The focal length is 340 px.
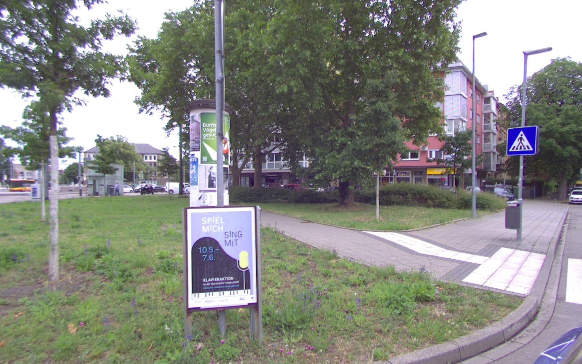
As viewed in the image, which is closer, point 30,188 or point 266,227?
point 266,227

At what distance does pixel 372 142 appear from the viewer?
13.4m

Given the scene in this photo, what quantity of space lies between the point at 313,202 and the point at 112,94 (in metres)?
20.1

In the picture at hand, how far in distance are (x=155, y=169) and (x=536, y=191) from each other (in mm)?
47689

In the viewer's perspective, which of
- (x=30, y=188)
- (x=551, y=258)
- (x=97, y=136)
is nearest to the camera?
(x=551, y=258)

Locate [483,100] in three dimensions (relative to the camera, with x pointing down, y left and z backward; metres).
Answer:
(-11.72, -28.74, -52.29)

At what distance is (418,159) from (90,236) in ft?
133

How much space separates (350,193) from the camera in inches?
860

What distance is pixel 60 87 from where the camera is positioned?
16.8ft

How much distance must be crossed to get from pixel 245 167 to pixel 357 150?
28295 mm

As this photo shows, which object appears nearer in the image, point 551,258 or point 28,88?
point 28,88

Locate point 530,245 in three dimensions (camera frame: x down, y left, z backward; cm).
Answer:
(156, -615, -897)

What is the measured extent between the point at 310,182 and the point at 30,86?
52.5 ft

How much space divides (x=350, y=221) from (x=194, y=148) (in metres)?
6.07

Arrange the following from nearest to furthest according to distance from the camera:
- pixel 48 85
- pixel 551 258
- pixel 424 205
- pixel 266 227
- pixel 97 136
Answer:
pixel 48 85 < pixel 551 258 < pixel 266 227 < pixel 424 205 < pixel 97 136

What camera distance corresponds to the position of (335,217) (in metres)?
14.3

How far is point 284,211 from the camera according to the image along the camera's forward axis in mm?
17850

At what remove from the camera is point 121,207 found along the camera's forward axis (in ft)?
74.5

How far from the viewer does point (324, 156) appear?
59.4 ft

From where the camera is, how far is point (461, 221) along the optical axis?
1412cm

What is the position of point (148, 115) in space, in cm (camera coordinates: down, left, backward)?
(-502, 1124, -2641)

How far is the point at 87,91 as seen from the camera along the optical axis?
5.72 metres

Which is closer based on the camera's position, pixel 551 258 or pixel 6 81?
pixel 6 81
